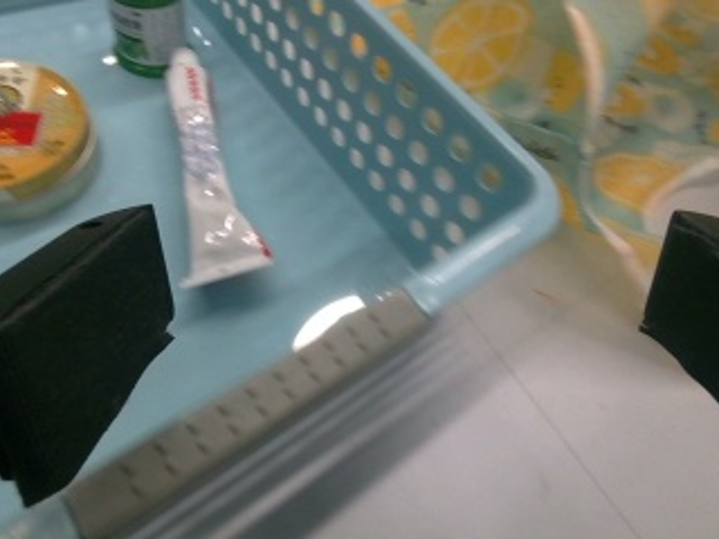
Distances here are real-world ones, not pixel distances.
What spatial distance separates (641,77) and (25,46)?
0.372 metres

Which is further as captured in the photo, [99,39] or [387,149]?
[99,39]

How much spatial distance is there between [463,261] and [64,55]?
243 millimetres

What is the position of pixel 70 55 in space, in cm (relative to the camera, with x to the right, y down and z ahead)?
(-14.8, -11.0, 25.3)

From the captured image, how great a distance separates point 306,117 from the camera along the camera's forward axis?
240 mm

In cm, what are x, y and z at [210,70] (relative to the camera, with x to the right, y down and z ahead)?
(-8.0, -10.7, 26.4)

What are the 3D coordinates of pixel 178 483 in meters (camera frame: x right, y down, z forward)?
(-0.034, 0.040, 0.092)

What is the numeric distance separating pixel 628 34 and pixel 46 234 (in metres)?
0.239

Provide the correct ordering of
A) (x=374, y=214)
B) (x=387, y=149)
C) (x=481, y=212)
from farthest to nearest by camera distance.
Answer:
(x=374, y=214) → (x=387, y=149) → (x=481, y=212)

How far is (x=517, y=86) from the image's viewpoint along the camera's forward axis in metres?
0.209

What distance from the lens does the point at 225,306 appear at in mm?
197

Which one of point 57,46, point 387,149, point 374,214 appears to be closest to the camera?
point 387,149

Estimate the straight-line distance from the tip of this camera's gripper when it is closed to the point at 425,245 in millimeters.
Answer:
99

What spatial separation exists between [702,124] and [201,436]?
1.166ft

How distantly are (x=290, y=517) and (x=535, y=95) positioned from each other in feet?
0.622

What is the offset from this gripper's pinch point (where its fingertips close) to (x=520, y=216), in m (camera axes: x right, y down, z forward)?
(0.038, -0.010, 0.030)

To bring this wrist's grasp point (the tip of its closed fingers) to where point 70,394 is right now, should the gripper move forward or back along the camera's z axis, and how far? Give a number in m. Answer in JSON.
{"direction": "back", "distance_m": 0.044}

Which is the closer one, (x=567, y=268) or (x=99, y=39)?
(x=567, y=268)

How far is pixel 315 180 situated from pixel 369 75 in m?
0.063

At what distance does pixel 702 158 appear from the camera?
27.6 cm

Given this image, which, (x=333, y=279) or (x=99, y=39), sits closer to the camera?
(x=333, y=279)

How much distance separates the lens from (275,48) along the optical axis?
0.236 metres

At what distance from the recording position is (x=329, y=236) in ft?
0.725

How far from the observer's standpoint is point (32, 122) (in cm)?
19.7

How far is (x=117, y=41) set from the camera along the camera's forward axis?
24.2 centimetres

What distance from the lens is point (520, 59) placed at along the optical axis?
20.6 centimetres

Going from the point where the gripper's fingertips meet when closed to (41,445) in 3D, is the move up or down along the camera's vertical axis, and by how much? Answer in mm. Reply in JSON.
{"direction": "down", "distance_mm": 26}
